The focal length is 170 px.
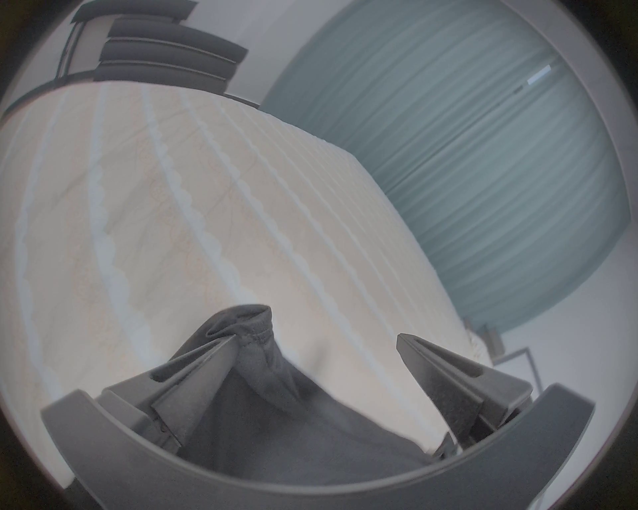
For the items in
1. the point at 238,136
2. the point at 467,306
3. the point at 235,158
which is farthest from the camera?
the point at 467,306

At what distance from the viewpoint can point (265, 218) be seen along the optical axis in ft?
0.63

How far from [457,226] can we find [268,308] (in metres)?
1.41

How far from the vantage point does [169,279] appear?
96 mm

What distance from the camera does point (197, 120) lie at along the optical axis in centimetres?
19.1

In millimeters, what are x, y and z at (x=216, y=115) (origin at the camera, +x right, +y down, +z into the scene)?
(-185, -253, 230)

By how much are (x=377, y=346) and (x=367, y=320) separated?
0.04m

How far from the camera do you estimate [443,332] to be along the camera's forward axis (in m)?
0.47

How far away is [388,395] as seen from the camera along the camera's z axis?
174mm

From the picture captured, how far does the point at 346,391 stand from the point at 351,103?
1643mm

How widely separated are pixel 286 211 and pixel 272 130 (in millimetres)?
278

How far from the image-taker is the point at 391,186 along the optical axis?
3.835 feet

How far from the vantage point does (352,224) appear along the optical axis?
34.8cm

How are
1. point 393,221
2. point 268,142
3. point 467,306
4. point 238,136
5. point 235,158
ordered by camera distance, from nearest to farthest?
point 235,158, point 238,136, point 268,142, point 393,221, point 467,306

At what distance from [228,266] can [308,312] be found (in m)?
0.09

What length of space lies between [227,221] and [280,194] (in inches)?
4.06

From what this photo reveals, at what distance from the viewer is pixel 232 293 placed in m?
0.12

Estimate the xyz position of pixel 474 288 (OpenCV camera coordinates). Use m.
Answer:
(1.300, 0.280, 1.113)

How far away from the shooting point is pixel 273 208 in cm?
20.9

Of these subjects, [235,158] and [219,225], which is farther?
[235,158]

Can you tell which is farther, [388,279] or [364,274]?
[388,279]

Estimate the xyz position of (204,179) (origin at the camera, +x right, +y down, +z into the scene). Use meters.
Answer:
(-0.123, -0.081, 0.156)
